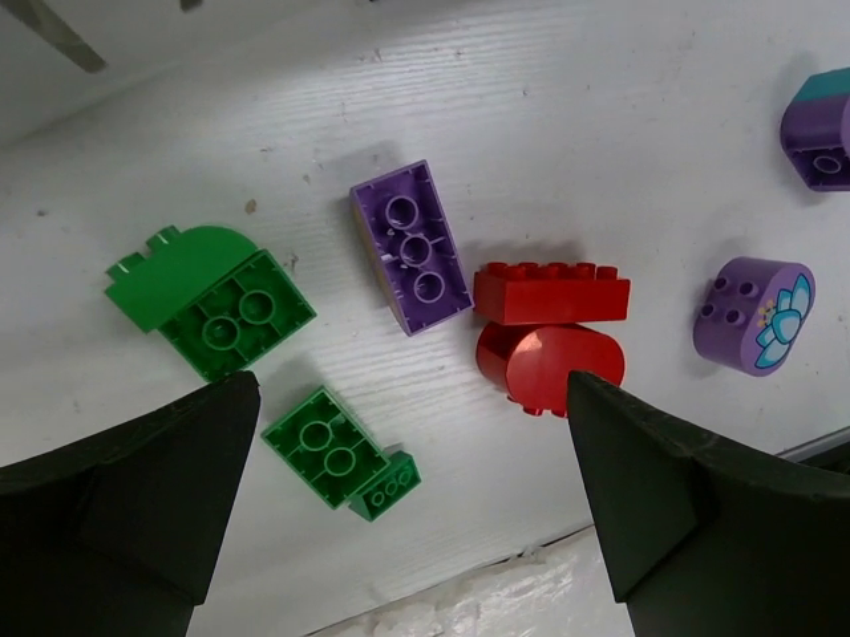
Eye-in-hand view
Input: Which sideways direction, left or right, would bring the gripper nearer to the red lego located at <526, 292> as the camera sees it?
Output: right
Input: If you walked around to the far side and faced the camera, would the purple-and-teal lego located at <816, 122> be on your right or left relative to the purple lego located at <400, 215>?
Output: left
Input: Going to the red lego located at <526, 292> after the purple-and-teal lego located at <816, 122>, would the gripper head left or right?
Output: left
